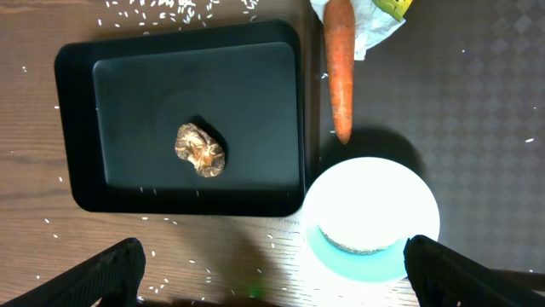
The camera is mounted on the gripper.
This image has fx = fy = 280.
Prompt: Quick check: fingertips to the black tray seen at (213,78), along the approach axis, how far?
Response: 0.24 metres forward.

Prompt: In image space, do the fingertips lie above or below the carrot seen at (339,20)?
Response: In the camera image, the fingertips are below the carrot seen at (339,20).

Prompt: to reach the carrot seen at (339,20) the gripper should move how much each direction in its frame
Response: The fingertips need to go 0.06 metres to the right, 0.07 metres up and 0.21 metres forward.

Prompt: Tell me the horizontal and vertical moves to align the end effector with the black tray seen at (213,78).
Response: 0.07 metres to the left and 0.01 metres up, roughly.

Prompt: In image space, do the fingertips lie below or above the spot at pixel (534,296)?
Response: The fingertips appear above the spot at pixel (534,296) in the shot.

